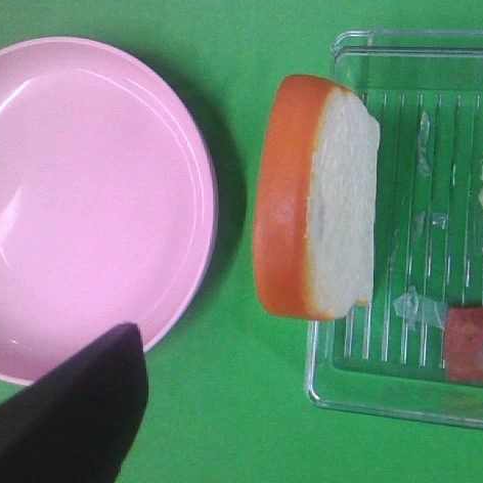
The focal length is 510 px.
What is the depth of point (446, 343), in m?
0.29
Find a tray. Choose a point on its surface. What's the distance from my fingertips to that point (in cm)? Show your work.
Where the fingertips would meet: at (319, 352), depth ≈ 12.0 cm
Tray: at (442, 91), depth ≈ 30.4 cm
Forward = object depth - fingertip depth = 30.4 - 12.0 = 18.4 cm
Right of the fingertips ≈ 7.3 cm
Down from the fingertips ≈ -10.7 cm
Total distance = √(forward² + right² + down²) = √(18.4² + 7.3² + (-10.7)²) = 22.5 cm
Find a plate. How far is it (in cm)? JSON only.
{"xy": [103, 183], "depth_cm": 32.4}
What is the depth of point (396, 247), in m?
0.30
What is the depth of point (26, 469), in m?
0.07
